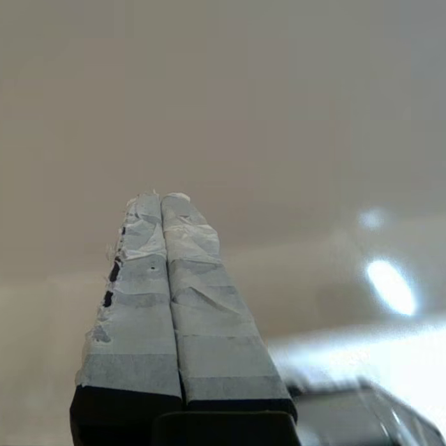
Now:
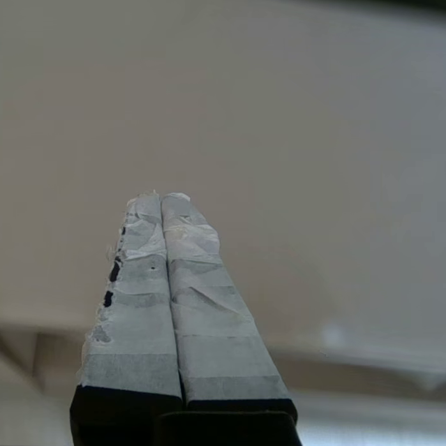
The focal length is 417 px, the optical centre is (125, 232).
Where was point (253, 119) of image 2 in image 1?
[228, 79]
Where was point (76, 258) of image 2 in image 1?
[67, 303]
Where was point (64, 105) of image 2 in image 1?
[11, 127]
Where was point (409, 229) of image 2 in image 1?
[435, 163]
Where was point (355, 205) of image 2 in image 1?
[365, 153]
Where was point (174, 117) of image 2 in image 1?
[136, 104]
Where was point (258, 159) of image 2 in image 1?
[243, 127]
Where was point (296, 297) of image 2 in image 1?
[316, 282]
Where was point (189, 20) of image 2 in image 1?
out of view
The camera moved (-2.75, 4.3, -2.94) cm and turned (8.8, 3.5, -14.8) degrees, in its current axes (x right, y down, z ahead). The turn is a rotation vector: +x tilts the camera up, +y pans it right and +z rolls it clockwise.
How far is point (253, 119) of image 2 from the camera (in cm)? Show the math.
In image 1: (228, 79)
Lens distortion: small
With the camera's turn undone = (228, 79) rotated by (-8.8, -3.5, 14.8) degrees = (224, 175)
Parallax in y = 175 - 119 = 56 px
Pixels from centre = 175 - 232 = -57 px
Depth = (focal length * move down - pixels from centre * move ahead) / parallax = (417 * 4.3 - (-57) * (-2.94)) / 56 = (1793.1 - 167.58) / 56 = 1625.52 / 56 = 29.0 cm
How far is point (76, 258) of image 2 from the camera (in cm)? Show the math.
In image 1: (67, 303)
Lens distortion: small
With the camera's turn undone = (67, 303) rotated by (-8.8, -3.5, 14.8) degrees = (13, 350)
Parallax in y = 350 - 258 = 92 px
Pixels from centre = 350 - 232 = 118 px
Depth = (focal length * move down - pixels from centre * move ahead) / parallax = (417 * 4.3 - 118 * (-2.94)) / 92 = (1793.1 - (-346.92)) / 92 = 2140.02 / 92 = 23.3 cm
